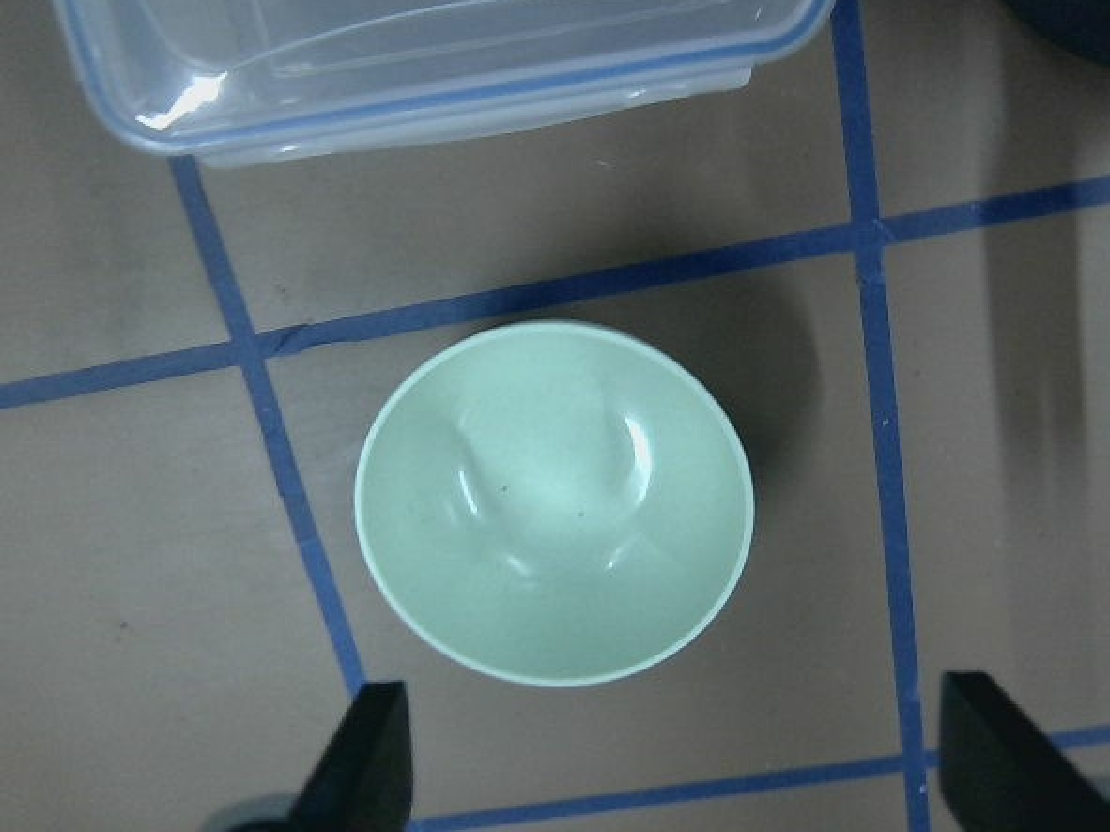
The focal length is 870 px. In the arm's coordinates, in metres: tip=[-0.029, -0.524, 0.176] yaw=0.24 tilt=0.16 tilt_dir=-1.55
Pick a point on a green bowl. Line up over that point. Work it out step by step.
Green bowl: pixel (553, 483)
Where the gripper would land: (652, 415)
Gap right in the picture ~ -0.040 m
Gap up in the picture ~ -0.032 m
Picture right, in the arm's axes = (cos(yaw), sin(yaw)) = (cos(0.24), sin(0.24)) = (0.971, 0.238)
Picture up, in the arm's axes = (-sin(yaw), cos(yaw)) = (-0.238, 0.971)
Move = gap right * picture right + gap up * picture up = -0.040 * (0.971, 0.238) + (-0.032) * (-0.238, 0.971) = (-0.031, -0.041) m
New position = tip + move = (-0.029, -0.524) + (-0.031, -0.041) = (-0.060, -0.565) m
Length of the move = sqrt((-0.031)**2 + (-0.041)**2) = 0.051 m
Lined up before moving (within 0.02 m)? 0.051 >= 0.02, so no
